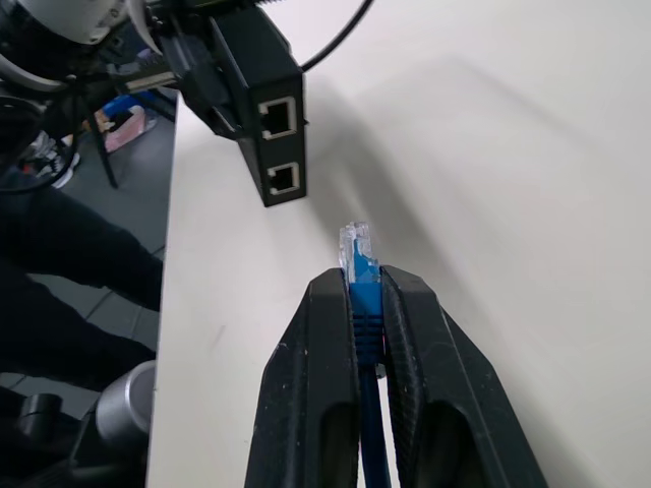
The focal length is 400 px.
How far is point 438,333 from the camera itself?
2.68 inches

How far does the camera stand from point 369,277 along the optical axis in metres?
0.090

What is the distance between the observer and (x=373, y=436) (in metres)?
0.076

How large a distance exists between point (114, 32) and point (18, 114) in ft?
0.291

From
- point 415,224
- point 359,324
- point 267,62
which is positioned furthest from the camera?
point 415,224

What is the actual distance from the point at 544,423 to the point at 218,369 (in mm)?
150

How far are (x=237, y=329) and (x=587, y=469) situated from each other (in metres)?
0.164

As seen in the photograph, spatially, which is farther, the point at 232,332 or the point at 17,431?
the point at 17,431

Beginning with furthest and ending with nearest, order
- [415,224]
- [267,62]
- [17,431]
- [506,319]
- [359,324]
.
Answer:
[17,431] → [415,224] → [506,319] → [267,62] → [359,324]

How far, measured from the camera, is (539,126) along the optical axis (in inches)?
8.88

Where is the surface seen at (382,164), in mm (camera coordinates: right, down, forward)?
(39, -51, 256)

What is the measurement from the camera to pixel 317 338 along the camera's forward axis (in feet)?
0.219

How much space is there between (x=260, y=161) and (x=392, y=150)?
0.138 metres

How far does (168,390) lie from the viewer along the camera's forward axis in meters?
0.213

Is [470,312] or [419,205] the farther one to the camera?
[419,205]

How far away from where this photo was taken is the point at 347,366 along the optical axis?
0.062 meters

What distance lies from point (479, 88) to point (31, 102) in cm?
30.8

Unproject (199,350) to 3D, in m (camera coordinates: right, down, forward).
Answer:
(-0.068, 0.059, 0.222)

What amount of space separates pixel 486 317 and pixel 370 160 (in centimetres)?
13.1

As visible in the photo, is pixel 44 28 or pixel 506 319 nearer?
pixel 506 319

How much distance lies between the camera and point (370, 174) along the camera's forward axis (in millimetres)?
255

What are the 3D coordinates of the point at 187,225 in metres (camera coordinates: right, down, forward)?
(-0.099, -0.015, 0.298)

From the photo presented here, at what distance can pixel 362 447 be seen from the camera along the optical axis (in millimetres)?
75
